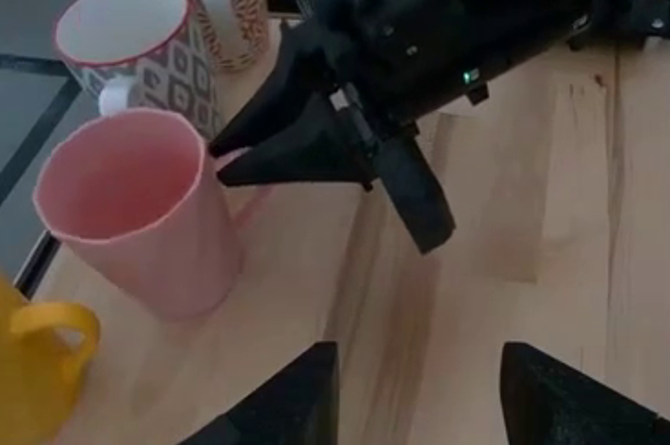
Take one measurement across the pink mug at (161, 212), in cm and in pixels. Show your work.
Physical size ≈ 11.9 cm
Edge pixels: (71, 135), (236, 276)
Size in pixels = √((236 − 71)² + (276 − 135)²) = 217 px
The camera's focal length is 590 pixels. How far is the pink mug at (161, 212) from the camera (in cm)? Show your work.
Depth = focal length × physical size ÷ size in pixels = 590 × 11.9 ÷ 217 = 32.4 cm
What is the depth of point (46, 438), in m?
0.330
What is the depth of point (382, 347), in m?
0.392
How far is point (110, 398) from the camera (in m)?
0.341
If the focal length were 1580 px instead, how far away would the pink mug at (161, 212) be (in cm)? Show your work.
Depth = focal length × physical size ÷ size in pixels = 1580 × 11.9 ÷ 217 = 86.6 cm
